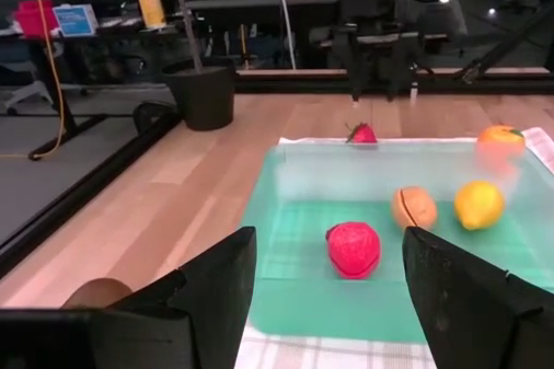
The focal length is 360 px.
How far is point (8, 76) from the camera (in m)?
3.290
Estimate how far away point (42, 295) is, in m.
0.307
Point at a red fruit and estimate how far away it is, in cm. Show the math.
Position in the image: (354, 250)
Opposite edges: (327, 254), (379, 247)
Apparent span = √((379 − 327)² + (254 − 247)²) = 52 px
True span ≈ 4.2 cm
Depth = focal length × true span ÷ apparent span = 360 × 4.2 ÷ 52 = 29.1 cm
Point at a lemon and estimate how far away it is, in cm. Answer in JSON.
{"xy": [481, 204], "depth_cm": 31.9}
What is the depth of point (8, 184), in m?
2.026
